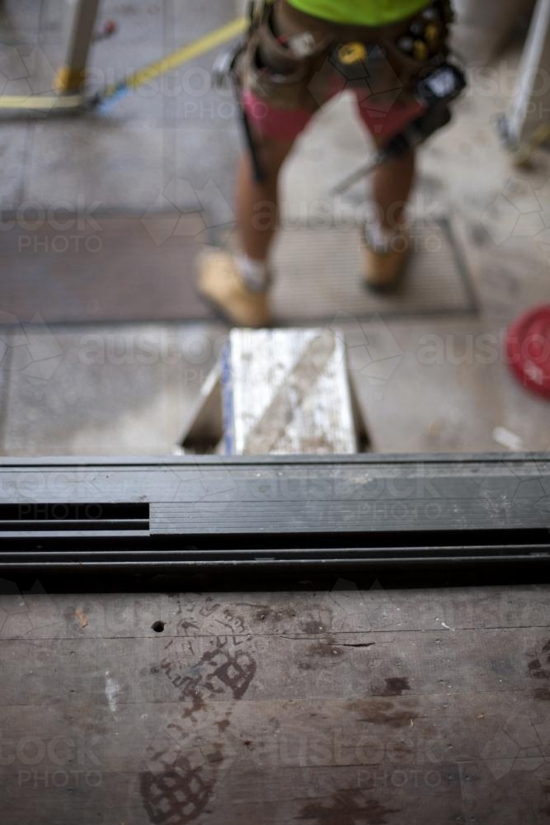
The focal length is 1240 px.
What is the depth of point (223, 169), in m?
3.741
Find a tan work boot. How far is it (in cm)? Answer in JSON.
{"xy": [231, 290], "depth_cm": 346.7}
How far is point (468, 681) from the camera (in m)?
2.270
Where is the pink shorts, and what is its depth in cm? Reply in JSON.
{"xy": [300, 118], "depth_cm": 304.4}
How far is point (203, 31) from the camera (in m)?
4.040
